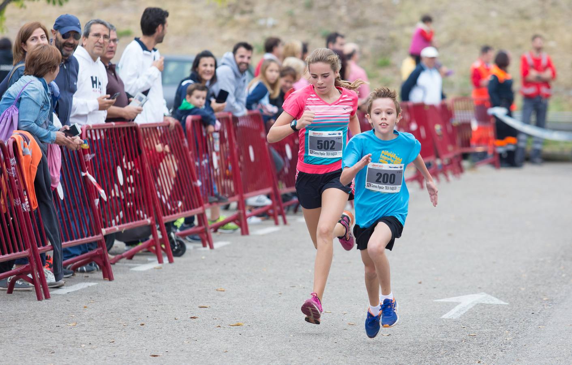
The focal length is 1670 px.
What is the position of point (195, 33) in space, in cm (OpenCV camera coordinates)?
(-394, -647, 7256)

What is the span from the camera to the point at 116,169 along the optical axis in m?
15.6

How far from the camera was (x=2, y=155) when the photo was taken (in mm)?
12711

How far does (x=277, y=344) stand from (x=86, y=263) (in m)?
4.70

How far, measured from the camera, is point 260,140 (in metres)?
21.2

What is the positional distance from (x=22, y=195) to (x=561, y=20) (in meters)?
58.0

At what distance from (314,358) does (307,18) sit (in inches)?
2478

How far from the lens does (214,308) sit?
12.9 m

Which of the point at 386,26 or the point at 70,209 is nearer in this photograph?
the point at 70,209

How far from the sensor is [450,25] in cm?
7031

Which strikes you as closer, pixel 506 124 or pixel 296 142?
pixel 296 142

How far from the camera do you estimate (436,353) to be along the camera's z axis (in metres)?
10.7

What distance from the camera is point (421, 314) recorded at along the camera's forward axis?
12.8m

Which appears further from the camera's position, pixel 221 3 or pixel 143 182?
pixel 221 3

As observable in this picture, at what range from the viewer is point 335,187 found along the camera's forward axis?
12172 mm

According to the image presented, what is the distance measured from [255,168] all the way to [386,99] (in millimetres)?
9676

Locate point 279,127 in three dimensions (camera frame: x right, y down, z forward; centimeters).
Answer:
(-5, -39, 1191)

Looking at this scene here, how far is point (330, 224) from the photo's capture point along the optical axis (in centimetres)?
1187

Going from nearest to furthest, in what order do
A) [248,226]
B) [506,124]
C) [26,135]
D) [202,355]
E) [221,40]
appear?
[202,355] → [26,135] → [248,226] → [506,124] → [221,40]

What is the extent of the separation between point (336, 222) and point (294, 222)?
10209mm

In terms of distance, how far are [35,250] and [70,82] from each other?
7.19ft

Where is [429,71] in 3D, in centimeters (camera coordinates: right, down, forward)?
(265, -205, 3087)

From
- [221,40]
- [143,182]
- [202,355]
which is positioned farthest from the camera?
[221,40]
